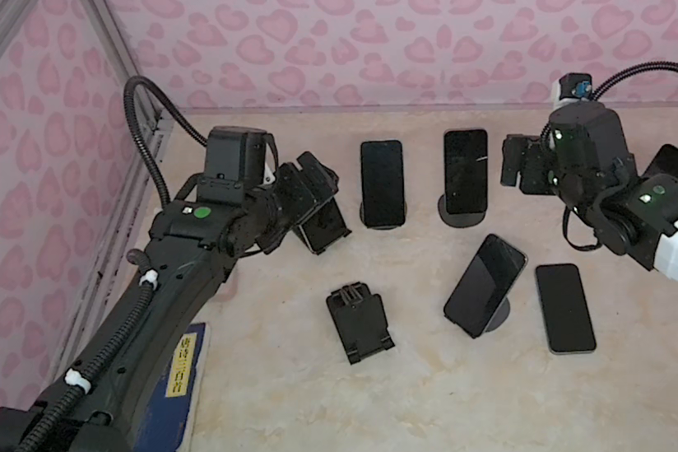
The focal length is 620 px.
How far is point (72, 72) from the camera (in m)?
1.01
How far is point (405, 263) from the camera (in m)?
1.01
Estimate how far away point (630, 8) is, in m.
1.10
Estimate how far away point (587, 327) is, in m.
0.93
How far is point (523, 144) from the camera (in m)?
0.74
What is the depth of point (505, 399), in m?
0.87
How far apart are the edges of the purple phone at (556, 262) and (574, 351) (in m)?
0.14
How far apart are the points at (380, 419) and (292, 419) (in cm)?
12.2
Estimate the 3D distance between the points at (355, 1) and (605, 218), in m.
0.66
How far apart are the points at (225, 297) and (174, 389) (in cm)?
15.0
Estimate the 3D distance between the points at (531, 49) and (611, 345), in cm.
55.0
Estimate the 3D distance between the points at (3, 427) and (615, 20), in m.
1.05
